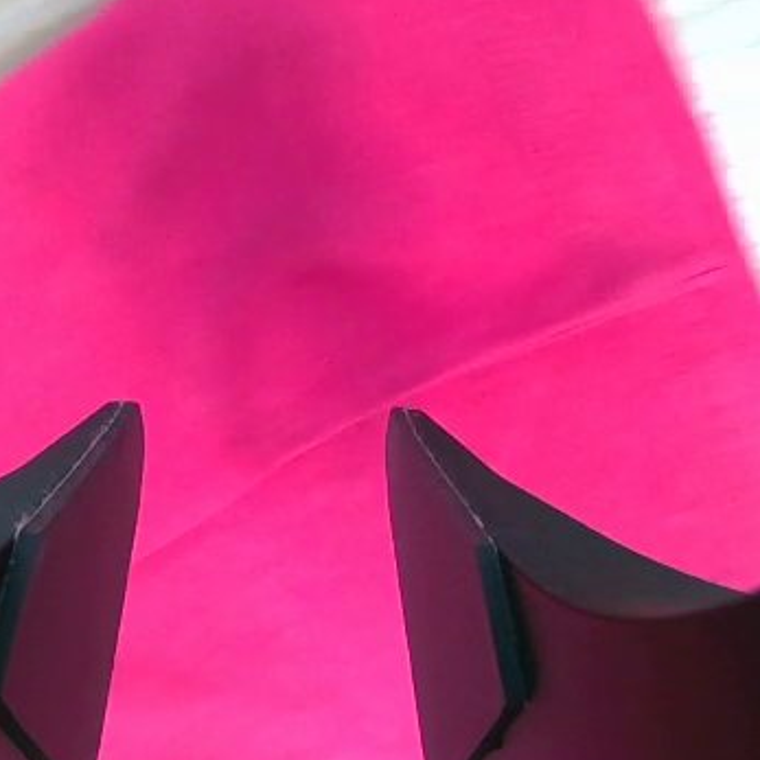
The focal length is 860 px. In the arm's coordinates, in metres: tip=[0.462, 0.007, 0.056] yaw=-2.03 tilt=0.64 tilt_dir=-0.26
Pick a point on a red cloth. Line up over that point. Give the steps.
Red cloth: at (371, 158)
Spot straight below the gripper: (286, 370)
Offset right in the image ≈ 0.017 m
Offset up in the image ≈ 0.044 m
Image right, in the arm's axes = (cos(yaw), sin(yaw)) = (cos(-2.03), sin(-2.03)) = (-0.443, -0.896)
Image up, in the arm's axes = (-sin(yaw), cos(yaw)) = (0.896, -0.443)
Move = offset right * image right + offset up * image up = 0.017 * (-0.443, -0.896) + 0.044 * (0.896, -0.443) = (0.032, -0.035) m
New position = tip + move = (0.462, 0.007) + (0.032, -0.035) = (0.494, -0.028) m
Distance to move = sqrt(0.032^2 + (-0.035)^2) = 0.047 m
Lined up already (within 0.02 m)? 0.047 >= 0.02, so no
